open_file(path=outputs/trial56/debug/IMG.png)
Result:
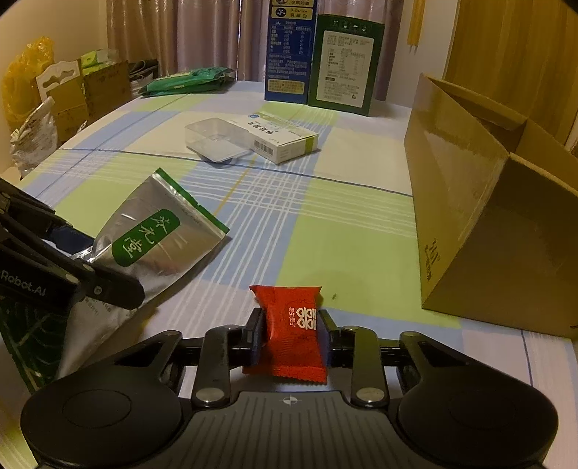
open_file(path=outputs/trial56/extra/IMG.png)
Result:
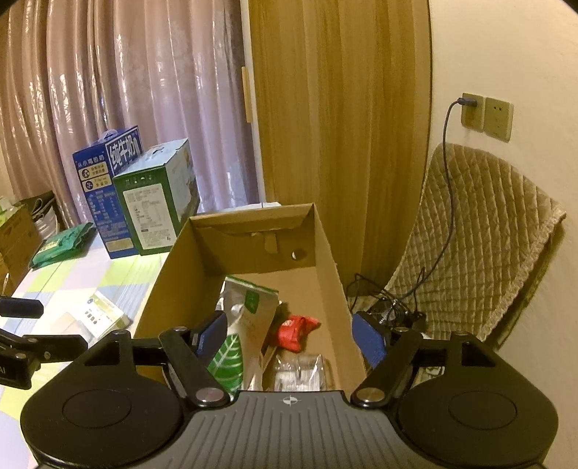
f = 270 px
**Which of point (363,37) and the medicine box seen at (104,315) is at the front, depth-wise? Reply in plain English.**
Out of point (363,37) and the medicine box seen at (104,315), closest to the camera is the medicine box seen at (104,315).

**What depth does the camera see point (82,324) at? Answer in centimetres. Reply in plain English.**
Measured from the camera, point (82,324) is 37.0 cm away.

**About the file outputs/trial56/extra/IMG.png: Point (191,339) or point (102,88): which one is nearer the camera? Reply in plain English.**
Of point (102,88) and point (191,339), the one nearer the lens is point (191,339).

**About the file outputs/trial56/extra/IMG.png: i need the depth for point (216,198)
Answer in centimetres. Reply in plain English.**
From the lens, point (216,198) is about 154.1 cm away.

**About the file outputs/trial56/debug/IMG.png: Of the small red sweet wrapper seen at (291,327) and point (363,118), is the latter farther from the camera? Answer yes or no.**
Yes

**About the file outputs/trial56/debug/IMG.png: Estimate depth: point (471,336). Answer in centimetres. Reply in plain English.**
The range from the camera to point (471,336) is 16.5 cm.

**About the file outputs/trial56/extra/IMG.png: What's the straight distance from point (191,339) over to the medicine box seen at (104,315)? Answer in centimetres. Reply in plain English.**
The distance of point (191,339) from the medicine box seen at (104,315) is about 42.2 cm.

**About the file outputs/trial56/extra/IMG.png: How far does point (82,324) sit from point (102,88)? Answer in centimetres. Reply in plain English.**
Measured point to point, point (102,88) and point (82,324) are 136.7 cm apart.

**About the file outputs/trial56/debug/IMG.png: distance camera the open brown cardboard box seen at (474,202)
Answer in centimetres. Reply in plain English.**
The range from the camera to the open brown cardboard box seen at (474,202) is 13.0 cm.

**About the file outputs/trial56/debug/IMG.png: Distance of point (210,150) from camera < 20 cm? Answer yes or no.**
No

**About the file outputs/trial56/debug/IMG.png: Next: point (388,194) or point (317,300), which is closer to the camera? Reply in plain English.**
Between point (388,194) and point (317,300), the one closer to the camera is point (317,300).

